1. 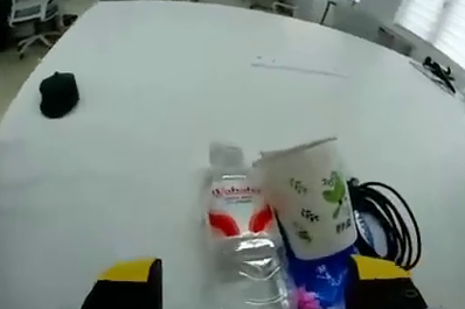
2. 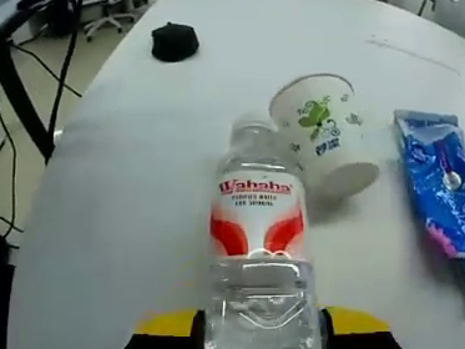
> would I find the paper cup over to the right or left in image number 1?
right
